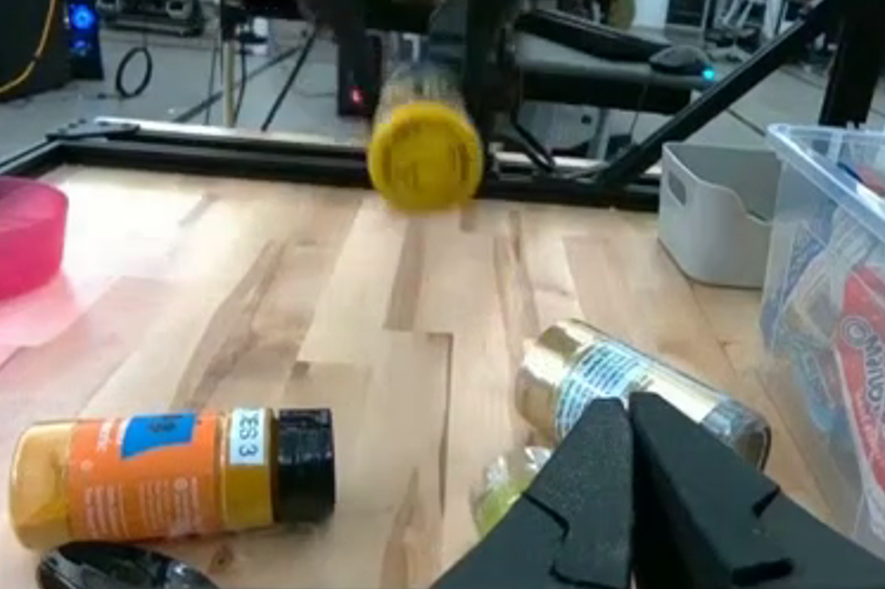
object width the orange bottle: 46 mm
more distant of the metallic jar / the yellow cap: the metallic jar
